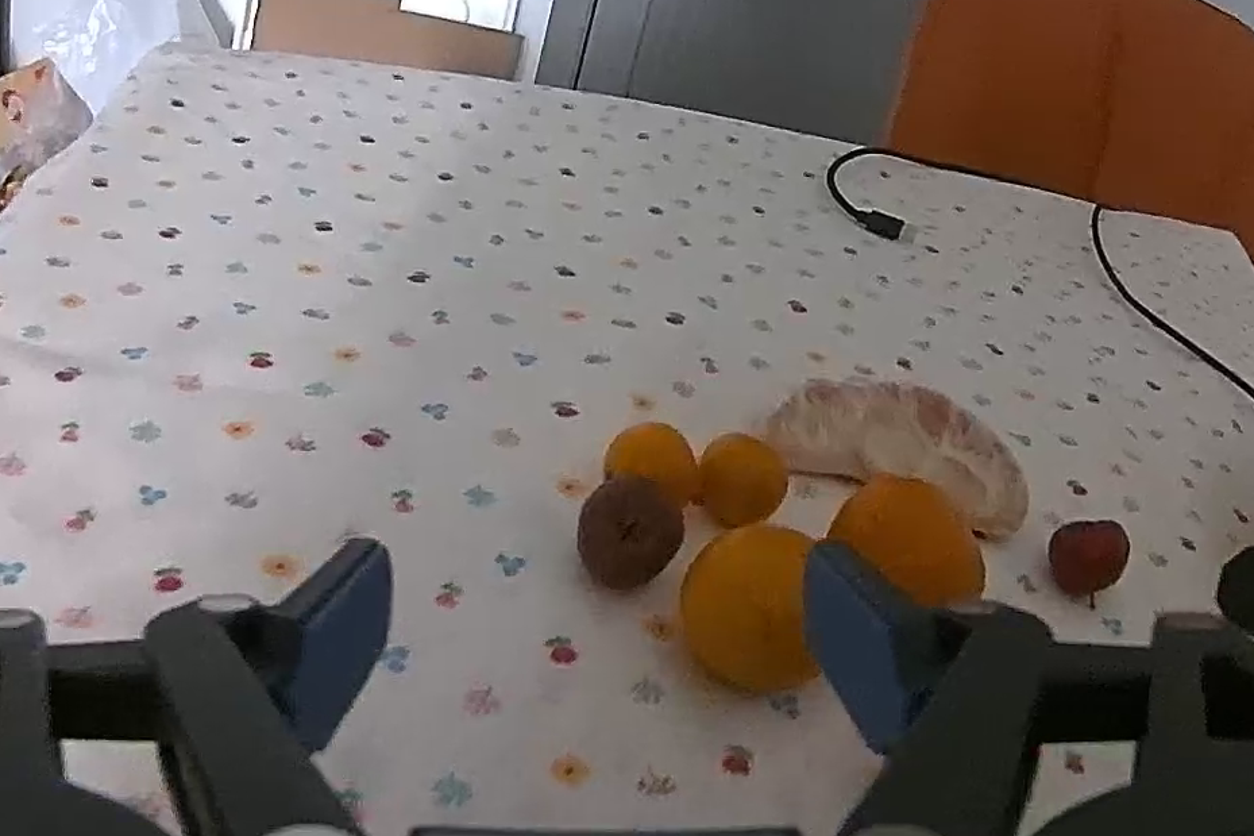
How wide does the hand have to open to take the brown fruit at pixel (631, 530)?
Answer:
26mm.
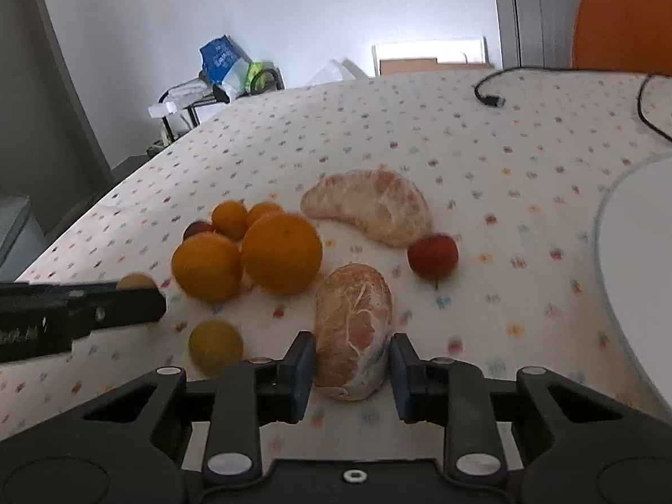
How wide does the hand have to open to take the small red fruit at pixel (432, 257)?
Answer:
24mm.
